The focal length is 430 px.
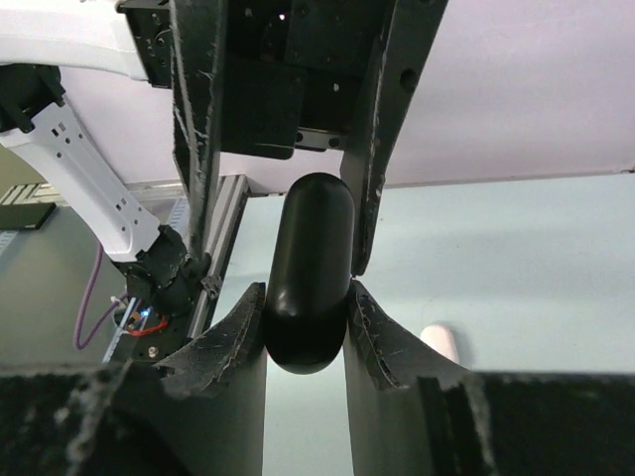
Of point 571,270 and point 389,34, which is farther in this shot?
point 571,270

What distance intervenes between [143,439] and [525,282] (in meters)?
0.63

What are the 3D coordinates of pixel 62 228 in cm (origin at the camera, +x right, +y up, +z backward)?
(-51.3, 1.9, -84.0)

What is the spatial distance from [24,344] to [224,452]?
0.75 meters

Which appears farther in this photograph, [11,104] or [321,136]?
[11,104]

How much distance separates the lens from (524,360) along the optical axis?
51.4 centimetres

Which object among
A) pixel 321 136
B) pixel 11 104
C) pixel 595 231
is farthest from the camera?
pixel 595 231

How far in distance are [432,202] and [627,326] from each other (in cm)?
32.0

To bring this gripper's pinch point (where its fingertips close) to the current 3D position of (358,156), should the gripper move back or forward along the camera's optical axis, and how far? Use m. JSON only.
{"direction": "forward", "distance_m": 0.032}

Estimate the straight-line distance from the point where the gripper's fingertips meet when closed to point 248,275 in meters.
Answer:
0.54

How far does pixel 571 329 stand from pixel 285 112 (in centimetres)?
49.8

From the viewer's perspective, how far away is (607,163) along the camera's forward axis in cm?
75.6

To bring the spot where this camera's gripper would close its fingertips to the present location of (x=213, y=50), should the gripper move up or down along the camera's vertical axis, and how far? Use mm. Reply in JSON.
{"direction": "up", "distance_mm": 86}

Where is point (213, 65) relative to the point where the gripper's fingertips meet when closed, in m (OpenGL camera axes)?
(-0.035, 0.081, -0.006)

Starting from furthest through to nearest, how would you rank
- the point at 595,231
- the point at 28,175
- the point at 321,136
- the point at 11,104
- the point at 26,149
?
the point at 28,175 → the point at 595,231 → the point at 26,149 → the point at 11,104 → the point at 321,136

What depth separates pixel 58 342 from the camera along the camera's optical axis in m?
0.65

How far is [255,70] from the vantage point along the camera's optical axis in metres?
0.19

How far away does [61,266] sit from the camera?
0.76 m

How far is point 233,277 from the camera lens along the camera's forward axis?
26.80 inches

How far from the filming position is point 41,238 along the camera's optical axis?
82.8cm

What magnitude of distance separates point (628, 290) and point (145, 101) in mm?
808

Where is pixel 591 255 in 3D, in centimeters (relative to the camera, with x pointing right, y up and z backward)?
(38.4, -2.4, -60.1)

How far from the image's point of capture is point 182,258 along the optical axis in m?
0.58

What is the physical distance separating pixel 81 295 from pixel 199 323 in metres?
0.24

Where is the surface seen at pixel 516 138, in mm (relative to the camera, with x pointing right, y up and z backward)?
(342, 172, -740)

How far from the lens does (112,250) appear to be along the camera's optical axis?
51.9 centimetres

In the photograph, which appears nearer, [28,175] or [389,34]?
[389,34]
